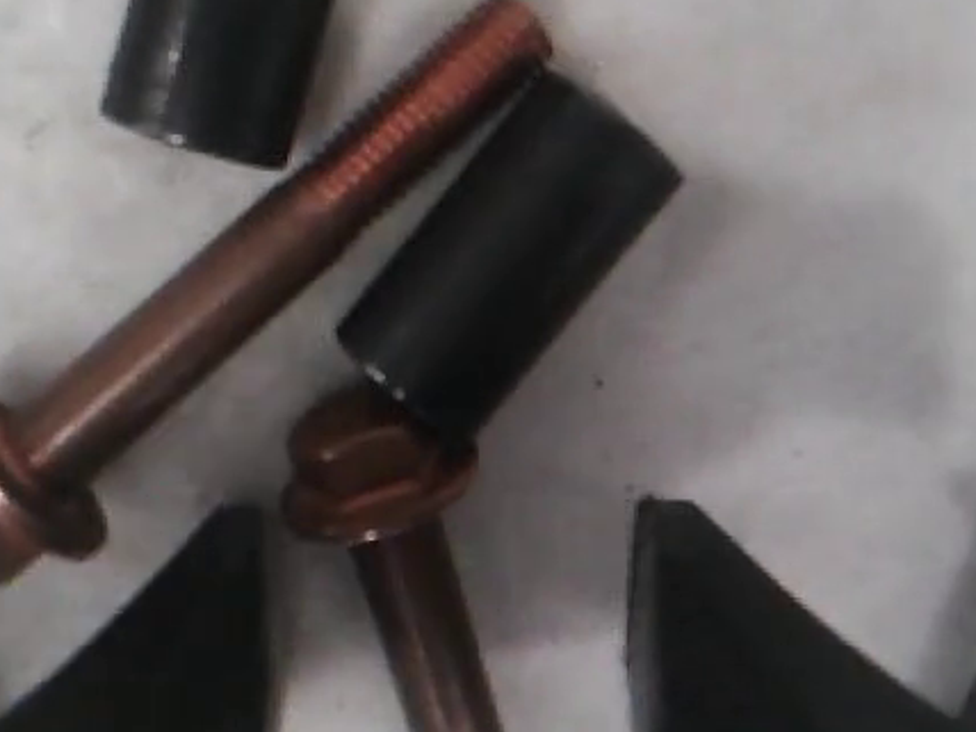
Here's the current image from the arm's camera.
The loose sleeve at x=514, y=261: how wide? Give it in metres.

0.018 metres

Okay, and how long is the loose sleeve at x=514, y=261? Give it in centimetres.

3.5 centimetres

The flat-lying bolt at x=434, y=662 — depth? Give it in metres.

0.121 metres

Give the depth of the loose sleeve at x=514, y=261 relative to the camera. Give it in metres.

0.107 metres

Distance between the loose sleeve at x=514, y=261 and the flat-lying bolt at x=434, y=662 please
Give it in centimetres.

4.6 centimetres

